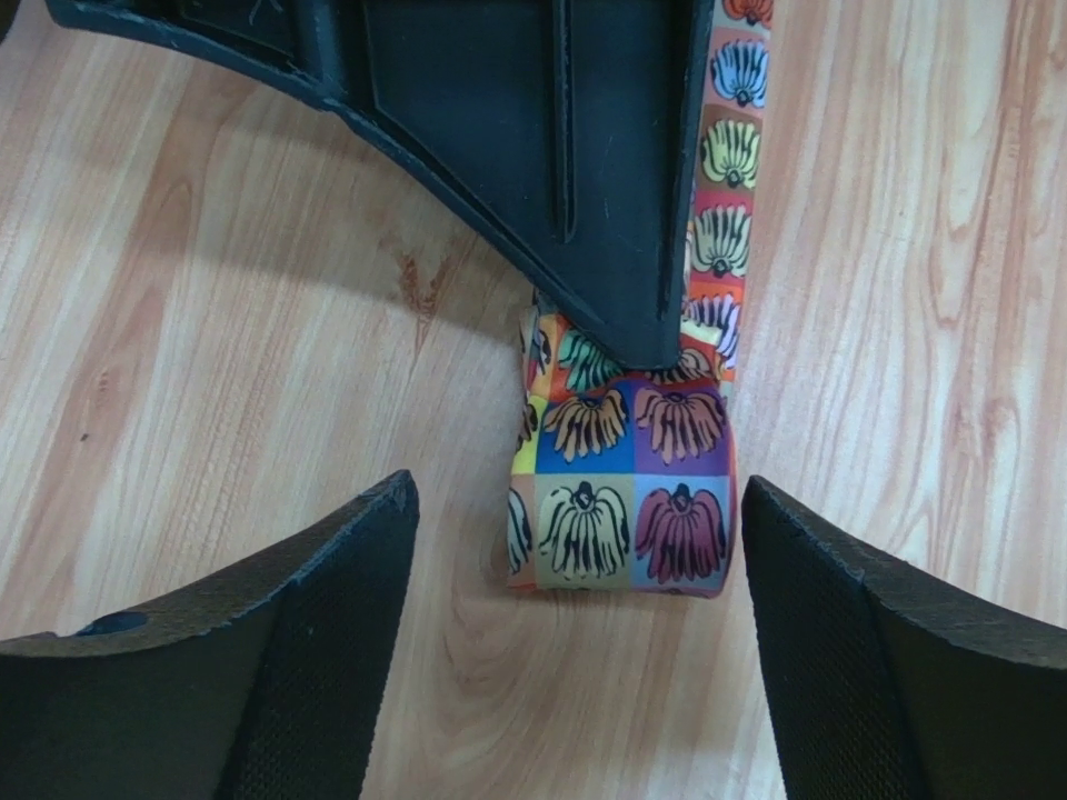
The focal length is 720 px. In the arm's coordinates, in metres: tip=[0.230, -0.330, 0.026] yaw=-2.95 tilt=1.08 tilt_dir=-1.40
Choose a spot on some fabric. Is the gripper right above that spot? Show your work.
Fabric: at (622, 507)
Going straight down, the gripper lands at: (577, 499)
Offset right in the picture ≈ 0.008 m
Offset up in the picture ≈ -0.003 m
Picture right, in the arm's axes = (cos(yaw), sin(yaw)) = (cos(-2.95), sin(-2.95)) = (-0.982, -0.190)
Picture up, in the arm's axes = (-sin(yaw), cos(yaw)) = (0.190, -0.982)
Move = offset right · picture right + offset up · picture up = 0.008 · (-0.982, -0.190) + (-0.003) · (0.190, -0.982) = (-0.008, 0.001) m
New position = tip + move = (0.230, -0.330) + (-0.008, 0.001) = (0.222, -0.329) m
Distance to move = √((-0.008)² + 0.001²) = 0.008 m
Lined up (within 0.02 m)? 0.008 < 0.02, so yes
